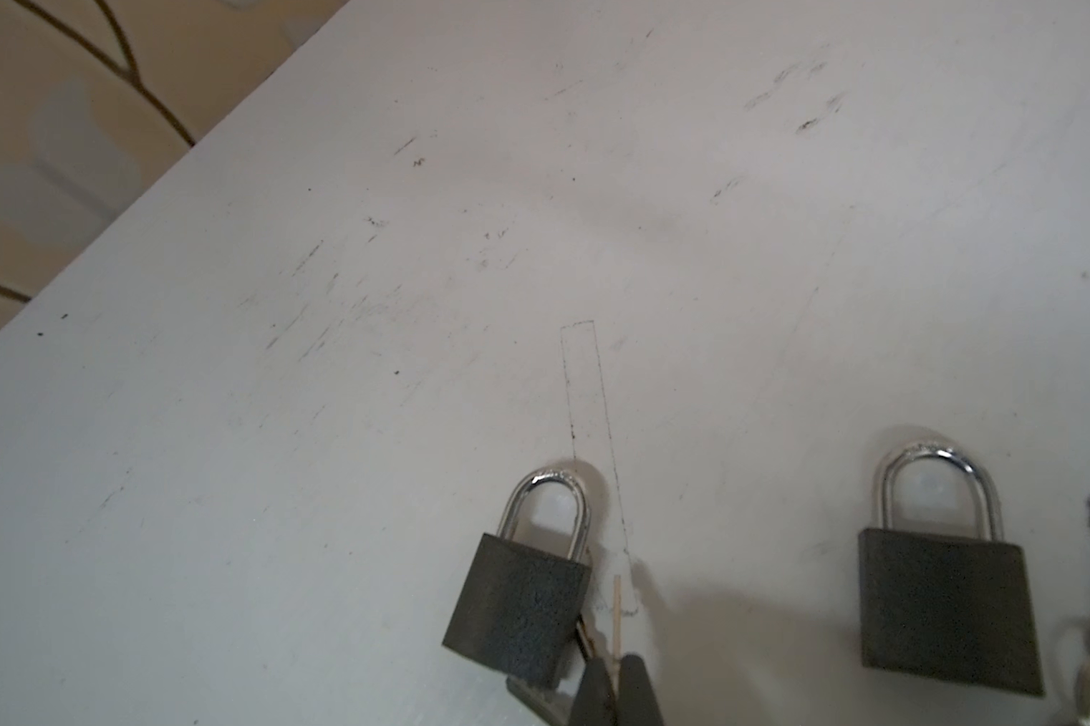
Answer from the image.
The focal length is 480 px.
[request] Moving the padlock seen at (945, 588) which way, right or left, would make it more off-centre in the picture?
[reply] right
[request] If this photo were cut into a left photo and a right photo, which one, left or right, would the padlock mostly be missing from?
[reply] left
